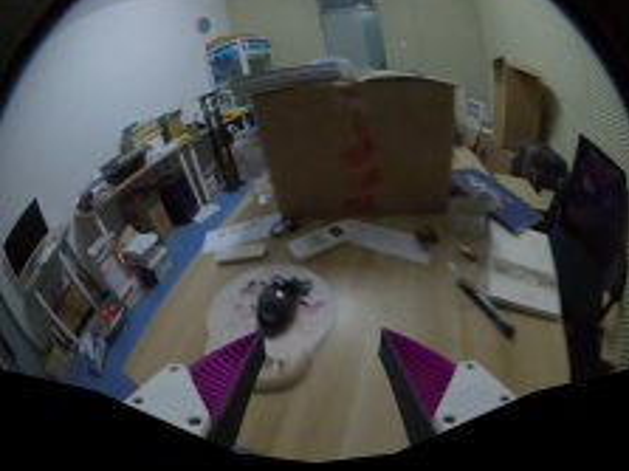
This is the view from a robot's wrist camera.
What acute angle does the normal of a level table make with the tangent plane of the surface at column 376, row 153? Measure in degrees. 0°
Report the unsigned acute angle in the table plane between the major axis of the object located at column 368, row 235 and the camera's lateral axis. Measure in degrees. 37°
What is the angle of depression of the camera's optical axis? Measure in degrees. 37°
